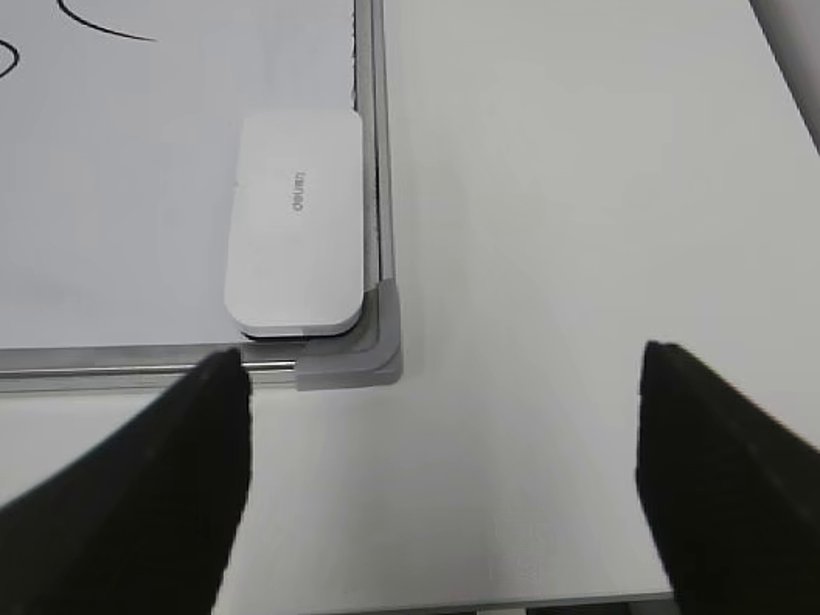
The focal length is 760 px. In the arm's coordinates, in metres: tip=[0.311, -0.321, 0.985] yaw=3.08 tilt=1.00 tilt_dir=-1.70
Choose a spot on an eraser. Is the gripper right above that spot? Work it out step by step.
Eraser: at (294, 224)
Going straight down, the gripper lands at: (385, 592)
Offset right in the image: about -0.046 m
Offset up in the image: about 0.148 m
Image right, in the arm's axes = (cos(yaw), sin(yaw)) = (cos(3.08), sin(3.08)) = (-0.998, 0.062)
Image up, in the arm's axes = (-sin(yaw), cos(yaw)) = (-0.062, -0.998)
Move = offset right * image right + offset up * image up = -0.046 * (-0.998, 0.062) + 0.148 * (-0.062, -0.998) = (0.037, -0.151) m
Target = tip + move = (0.311, -0.321) + (0.037, -0.151) = (0.348, -0.472) m
Length of the move = sqrt(0.037^2 + (-0.151)^2) = 0.155 m
Lined up (within 0.02 m)? 0.155 >= 0.02, so no
